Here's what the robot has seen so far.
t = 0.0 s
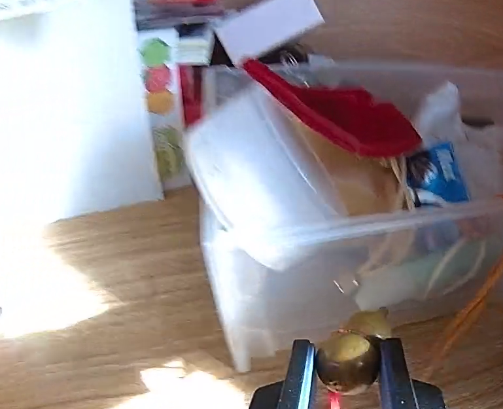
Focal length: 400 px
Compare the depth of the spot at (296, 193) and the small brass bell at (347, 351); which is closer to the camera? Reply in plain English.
The closer one is the small brass bell at (347, 351).
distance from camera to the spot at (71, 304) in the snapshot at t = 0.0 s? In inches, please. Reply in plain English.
Approximately 8.1 inches.
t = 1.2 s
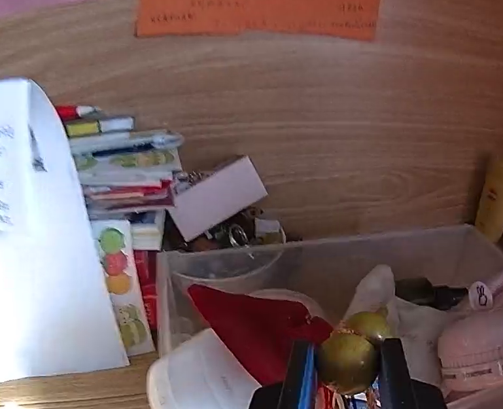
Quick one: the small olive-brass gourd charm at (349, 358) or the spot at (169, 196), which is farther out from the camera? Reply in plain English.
It's the spot at (169, 196).
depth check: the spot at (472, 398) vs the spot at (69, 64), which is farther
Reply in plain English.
Farther: the spot at (69, 64)
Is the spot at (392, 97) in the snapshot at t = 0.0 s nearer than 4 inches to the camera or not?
no
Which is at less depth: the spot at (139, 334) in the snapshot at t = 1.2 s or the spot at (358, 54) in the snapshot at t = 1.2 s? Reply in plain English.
The spot at (139, 334) in the snapshot at t = 1.2 s, I think.
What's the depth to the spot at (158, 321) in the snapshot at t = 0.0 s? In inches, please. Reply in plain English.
The camera is 7.6 inches from the spot at (158, 321) in the snapshot at t = 0.0 s.
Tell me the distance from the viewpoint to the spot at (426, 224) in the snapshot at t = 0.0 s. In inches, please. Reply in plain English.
I'd estimate 5.0 inches.
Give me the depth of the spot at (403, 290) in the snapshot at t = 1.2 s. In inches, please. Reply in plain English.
11.1 inches.
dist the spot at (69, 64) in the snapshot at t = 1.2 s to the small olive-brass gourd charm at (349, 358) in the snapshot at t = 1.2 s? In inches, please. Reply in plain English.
Looks like 12.2 inches.
